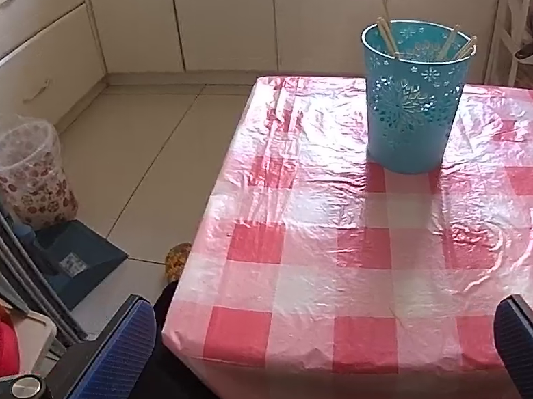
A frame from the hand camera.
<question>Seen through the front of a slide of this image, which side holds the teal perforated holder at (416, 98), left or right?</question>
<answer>right</answer>
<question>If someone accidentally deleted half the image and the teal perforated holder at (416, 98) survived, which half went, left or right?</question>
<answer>left</answer>
